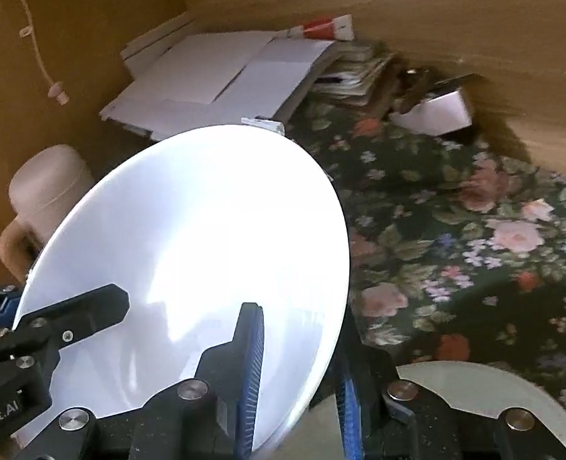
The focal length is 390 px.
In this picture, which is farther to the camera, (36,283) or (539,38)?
(539,38)

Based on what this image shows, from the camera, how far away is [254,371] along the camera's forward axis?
0.093m

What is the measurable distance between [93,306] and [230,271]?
6.2cm

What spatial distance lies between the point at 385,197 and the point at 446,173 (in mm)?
70

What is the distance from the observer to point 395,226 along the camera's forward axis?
34.1 cm

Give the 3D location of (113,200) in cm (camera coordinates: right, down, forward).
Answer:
(-7.8, -1.3, 16.6)

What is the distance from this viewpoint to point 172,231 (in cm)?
17.4

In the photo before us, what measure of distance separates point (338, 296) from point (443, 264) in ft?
0.774

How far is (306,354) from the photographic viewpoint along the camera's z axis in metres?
0.121

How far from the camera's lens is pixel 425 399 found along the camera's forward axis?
0.076 m

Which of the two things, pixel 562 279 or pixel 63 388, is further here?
pixel 562 279

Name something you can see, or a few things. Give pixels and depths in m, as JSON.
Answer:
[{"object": "small white box", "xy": [433, 111], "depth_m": 0.312}, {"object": "bowl", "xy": [187, 285], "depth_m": 0.166}]

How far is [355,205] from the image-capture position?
37.2cm

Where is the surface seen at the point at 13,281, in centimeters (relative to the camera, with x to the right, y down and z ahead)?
(-28.3, 5.5, 33.2)

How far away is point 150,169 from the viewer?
16.4 centimetres

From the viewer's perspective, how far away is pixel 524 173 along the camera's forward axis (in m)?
0.313

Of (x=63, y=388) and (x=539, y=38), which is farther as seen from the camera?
(x=539, y=38)

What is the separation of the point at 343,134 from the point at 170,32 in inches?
11.04
